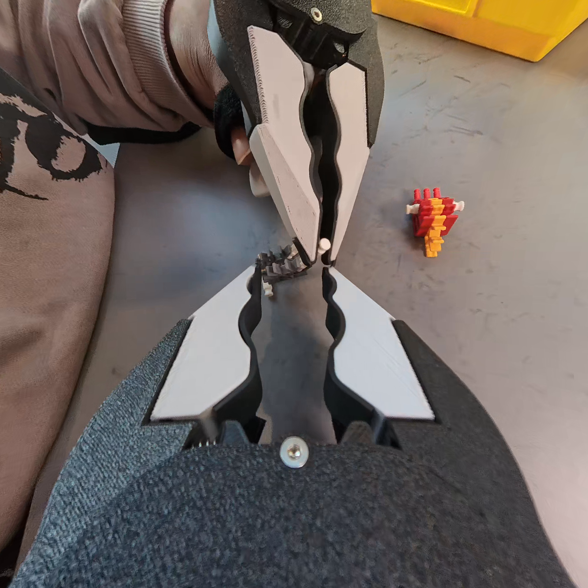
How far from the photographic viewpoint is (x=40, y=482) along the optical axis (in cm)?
17.0

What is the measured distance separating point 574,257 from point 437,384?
0.151 m

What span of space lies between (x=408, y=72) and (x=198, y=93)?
0.609 feet

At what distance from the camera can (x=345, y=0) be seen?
121 mm

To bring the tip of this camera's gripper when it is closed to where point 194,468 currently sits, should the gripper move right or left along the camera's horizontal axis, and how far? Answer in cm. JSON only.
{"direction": "left", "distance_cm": 2.0}

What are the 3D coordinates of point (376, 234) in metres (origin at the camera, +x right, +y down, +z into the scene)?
(0.059, -0.043, 0.177)

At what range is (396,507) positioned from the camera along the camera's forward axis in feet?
0.145

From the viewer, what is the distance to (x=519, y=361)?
134 mm

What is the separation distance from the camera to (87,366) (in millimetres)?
194

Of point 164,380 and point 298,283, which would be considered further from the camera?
point 298,283

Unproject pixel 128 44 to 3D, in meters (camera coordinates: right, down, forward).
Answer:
(-0.125, -0.189, 0.187)

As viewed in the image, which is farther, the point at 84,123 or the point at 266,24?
the point at 84,123

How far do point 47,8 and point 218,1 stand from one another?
0.716 feet

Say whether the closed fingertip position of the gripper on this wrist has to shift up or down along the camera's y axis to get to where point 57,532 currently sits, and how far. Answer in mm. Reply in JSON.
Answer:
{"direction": "down", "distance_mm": 57}

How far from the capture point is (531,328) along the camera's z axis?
137 mm

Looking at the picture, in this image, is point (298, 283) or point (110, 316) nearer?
point (298, 283)

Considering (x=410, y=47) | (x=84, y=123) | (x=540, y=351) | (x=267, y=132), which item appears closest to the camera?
(x=267, y=132)

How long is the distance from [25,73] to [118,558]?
38.5cm

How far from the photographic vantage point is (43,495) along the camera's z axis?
0.167 meters

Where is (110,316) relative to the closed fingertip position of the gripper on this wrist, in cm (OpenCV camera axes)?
(-15.2, 3.3, 5.2)

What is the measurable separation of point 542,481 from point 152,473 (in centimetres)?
16.8

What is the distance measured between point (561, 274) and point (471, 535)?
0.555ft

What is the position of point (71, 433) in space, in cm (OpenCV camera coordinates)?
(-16.0, 10.0, 17.8)

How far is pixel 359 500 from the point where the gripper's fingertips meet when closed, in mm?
120

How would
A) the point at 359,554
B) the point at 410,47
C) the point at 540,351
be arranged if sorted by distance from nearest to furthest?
the point at 359,554 < the point at 540,351 < the point at 410,47

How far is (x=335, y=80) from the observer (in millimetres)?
122

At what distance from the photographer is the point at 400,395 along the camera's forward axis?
0.221ft
